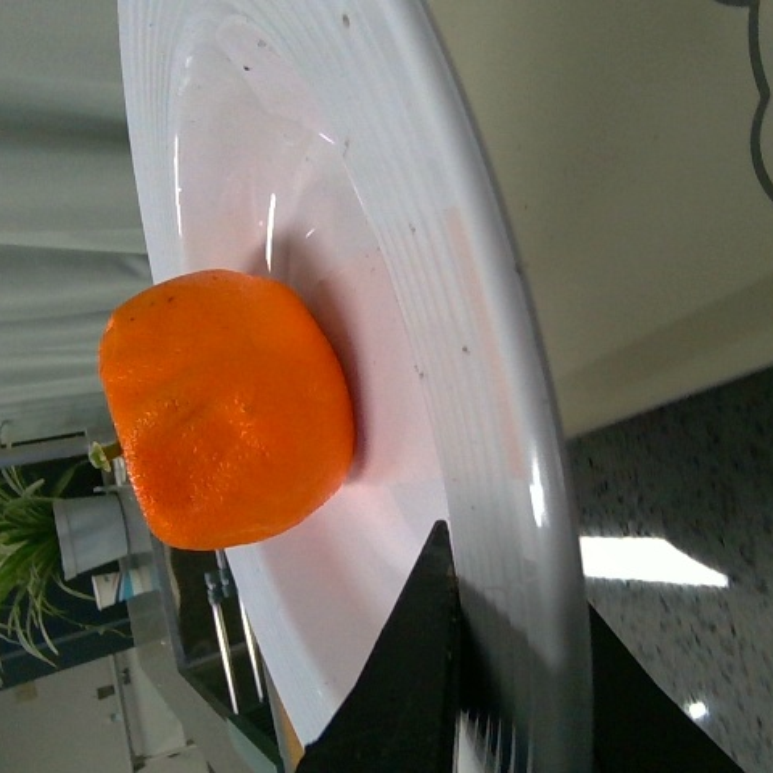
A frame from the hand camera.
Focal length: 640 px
> Is the orange small enough across to fit a 3 centimeters opening?
no
> Estimate the distance between the camera and the plate. [cm] Tell me briefly.
Close to 5.8 centimeters.
> How far away from the viewer does the orange sit? [cm] Tell me briefly.
13.8 centimeters or so.
